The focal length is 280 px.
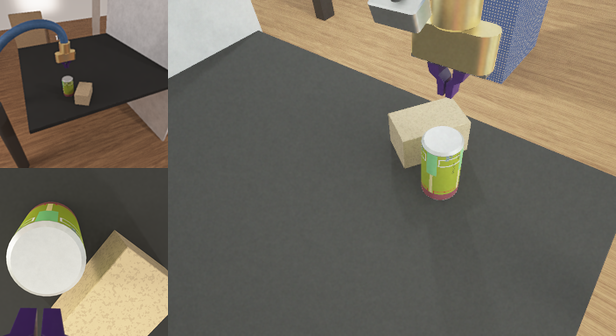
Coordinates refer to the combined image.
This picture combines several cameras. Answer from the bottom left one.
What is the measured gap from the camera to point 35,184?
325 mm

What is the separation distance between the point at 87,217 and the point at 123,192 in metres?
0.051

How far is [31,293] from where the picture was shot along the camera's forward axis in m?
0.367

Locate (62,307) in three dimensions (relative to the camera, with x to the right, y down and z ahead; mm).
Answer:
(-26, 67, 334)

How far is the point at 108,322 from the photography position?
11.94 inches

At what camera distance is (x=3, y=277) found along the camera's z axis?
1.172 feet

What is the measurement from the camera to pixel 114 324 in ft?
0.999

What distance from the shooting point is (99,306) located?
0.973ft

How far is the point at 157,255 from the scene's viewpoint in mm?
363

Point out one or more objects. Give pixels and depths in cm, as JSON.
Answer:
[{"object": "box", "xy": [119, 293], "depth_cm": 29.4}, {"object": "can", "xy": [47, 251], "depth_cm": 22.4}]

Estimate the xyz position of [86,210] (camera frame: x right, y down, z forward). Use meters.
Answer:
(0.003, -0.050, 0.339)

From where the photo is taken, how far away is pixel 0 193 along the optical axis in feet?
1.068
